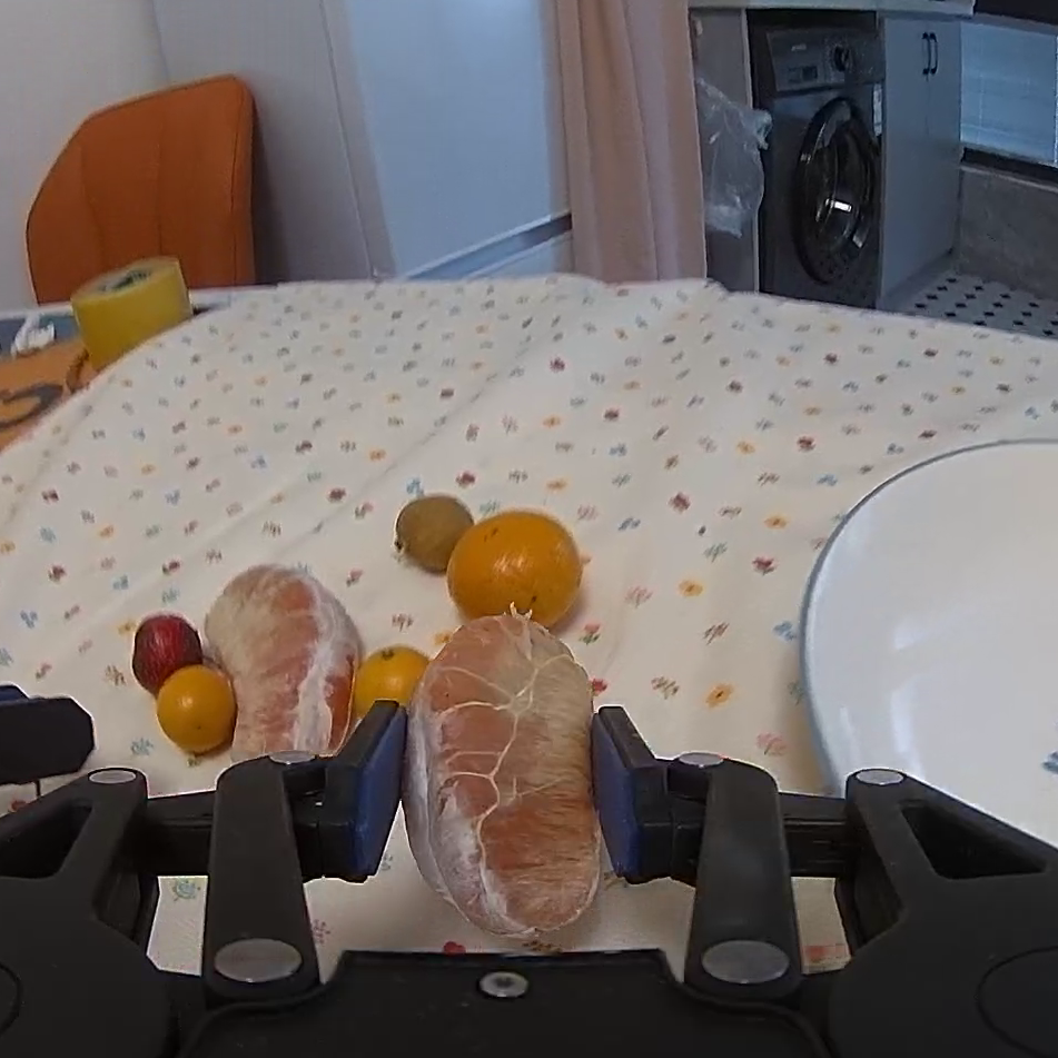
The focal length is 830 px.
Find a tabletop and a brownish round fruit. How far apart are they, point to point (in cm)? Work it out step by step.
Tabletop: pixel (592, 413), depth ≈ 36.7 cm
Brownish round fruit: pixel (433, 532), depth ≈ 28.0 cm
Offset in the image plane ≈ 8.2 cm
Depth offset = 36.7 − 28.0 = 8.7 cm
Distance = √(offset in the image plane² + depth offset²) = √(8.2² + 8.7²) = 12.0 cm
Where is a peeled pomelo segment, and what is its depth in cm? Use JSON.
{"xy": [505, 774], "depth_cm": 12.0}
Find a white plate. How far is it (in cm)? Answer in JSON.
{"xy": [981, 591], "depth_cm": 22.3}
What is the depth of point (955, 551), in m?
0.227
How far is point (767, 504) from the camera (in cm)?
29.6
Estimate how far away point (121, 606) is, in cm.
29.0
